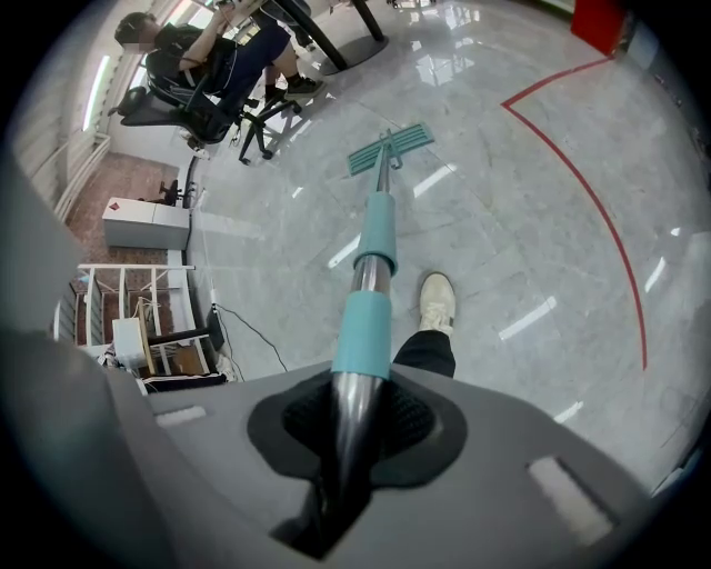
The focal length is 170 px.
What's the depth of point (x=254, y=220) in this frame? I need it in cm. 90.1
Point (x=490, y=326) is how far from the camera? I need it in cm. 40.6
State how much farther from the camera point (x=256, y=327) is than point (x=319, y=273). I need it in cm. 25.2
